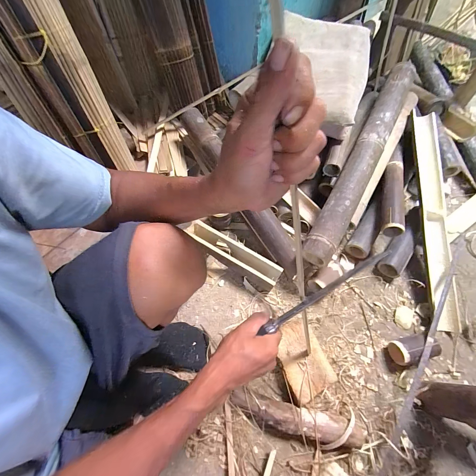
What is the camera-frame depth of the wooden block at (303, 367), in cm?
62.3
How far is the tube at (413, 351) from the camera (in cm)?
62.5
